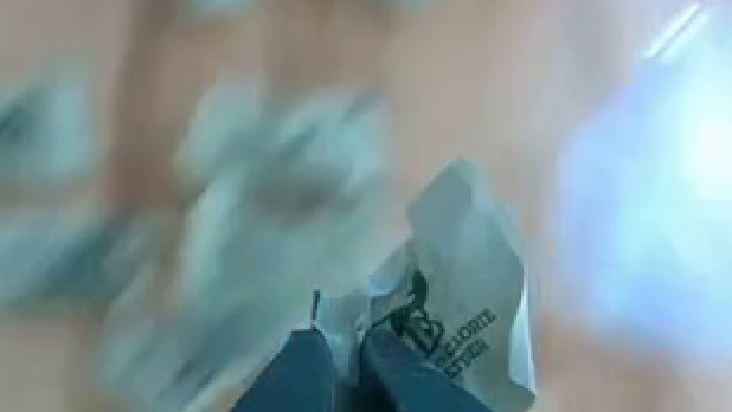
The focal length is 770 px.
Operator: How far does the camera sit from the spot at (88, 88)?
Robot: approx. 20.1 centimeters
Operator: I need to know which is nearer the camera, the spot at (140, 375) or the spot at (560, 147).
Robot: the spot at (140, 375)
Operator: From the viewpoint of this shot, is the spot at (112, 249) under 10 centimeters away?
Robot: no
